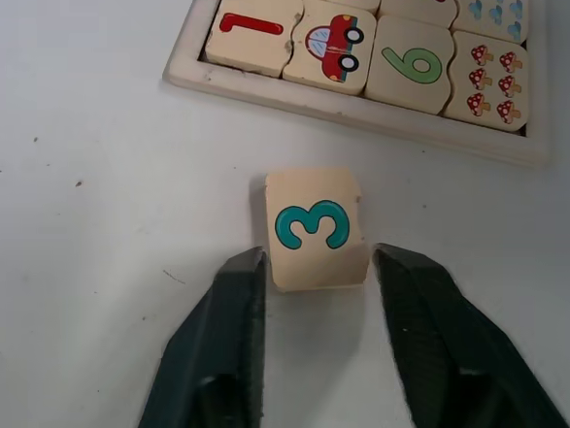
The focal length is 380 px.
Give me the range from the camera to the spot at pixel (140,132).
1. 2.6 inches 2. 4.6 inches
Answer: 2
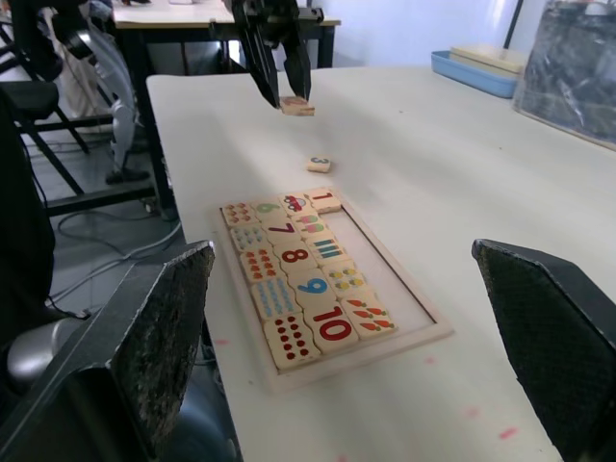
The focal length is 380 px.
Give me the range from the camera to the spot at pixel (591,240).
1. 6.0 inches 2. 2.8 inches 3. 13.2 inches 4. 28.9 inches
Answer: 3
